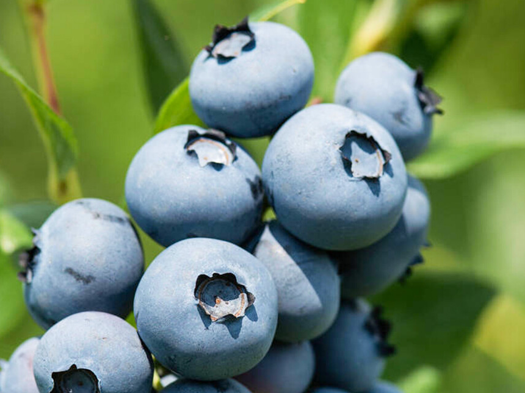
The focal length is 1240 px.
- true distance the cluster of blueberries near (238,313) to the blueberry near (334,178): 1.9 cm.
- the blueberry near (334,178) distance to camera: 12.8 cm.
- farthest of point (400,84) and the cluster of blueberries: Point (400,84).
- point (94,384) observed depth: 12.4 cm.
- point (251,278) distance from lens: 12.4 cm.
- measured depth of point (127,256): 13.1 cm.
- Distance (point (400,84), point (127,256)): 3.8 cm.
